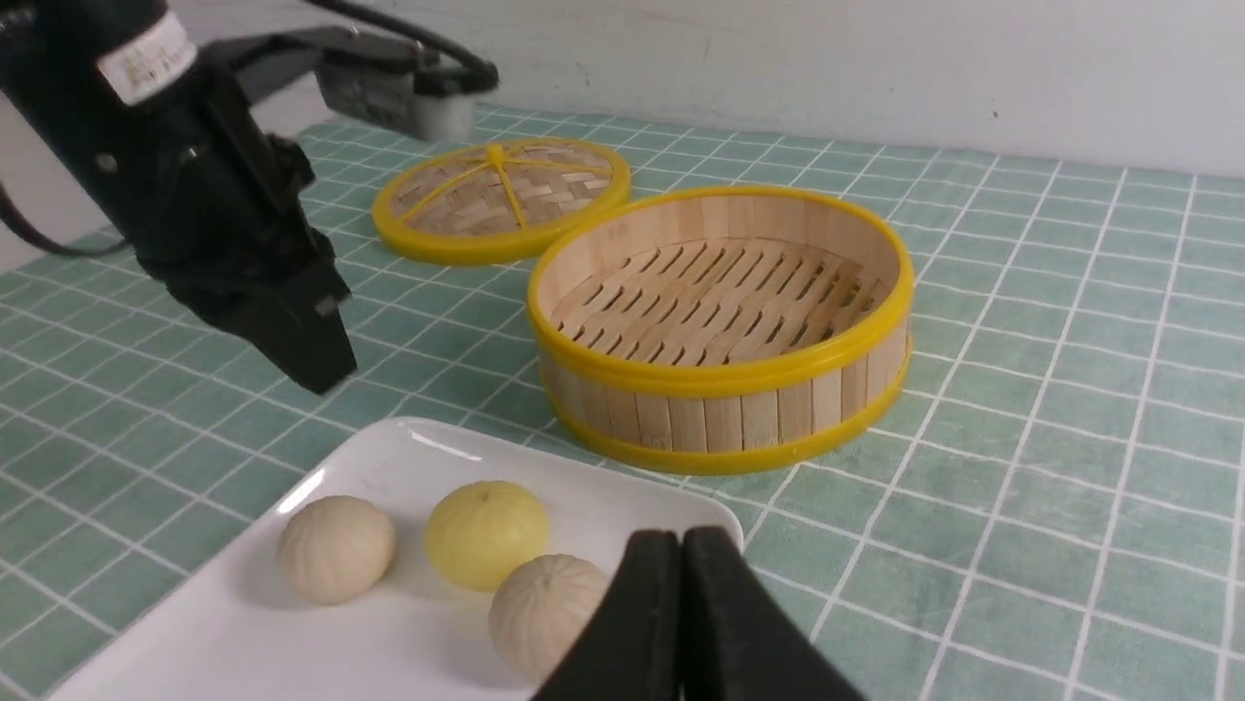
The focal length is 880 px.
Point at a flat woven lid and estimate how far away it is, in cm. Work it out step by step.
Location: (502, 194)
Endpoints: (373, 221), (631, 183)
Size in the image = √((631 - 373)² + (221 - 183)²) = 261 px
Real size ≈ 19.8 cm
Depth = focal length · real size / size in the image = 880 · 19.8 / 261 = 66.8 cm
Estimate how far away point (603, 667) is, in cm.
8.2
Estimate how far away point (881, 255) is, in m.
0.47
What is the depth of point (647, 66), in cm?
79.7
